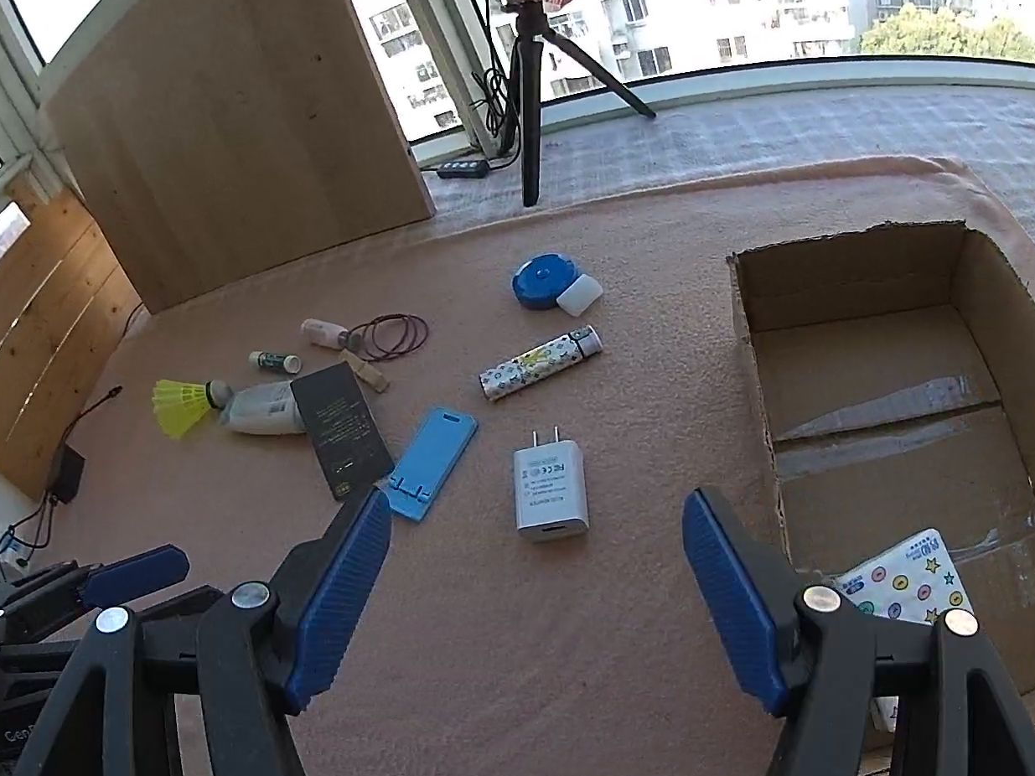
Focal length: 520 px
Input: what length is the white charger plug
A. 34 millimeters
B. 23 millimeters
C. 16 millimeters
D. 50 millimeters
Output: D
Input: Does a 20 millimeters opening suffice to grasp the white charger plug across its width?
A. Yes
B. No
Output: B
Input: I need to know which of the tripod at (533, 28) and the dark card is farther from the camera.
A. the dark card
B. the tripod
Output: B
Input: In this image, which is closer: the wooden board at (230, 133) or the white charger plug?
A. the wooden board
B. the white charger plug
Output: B
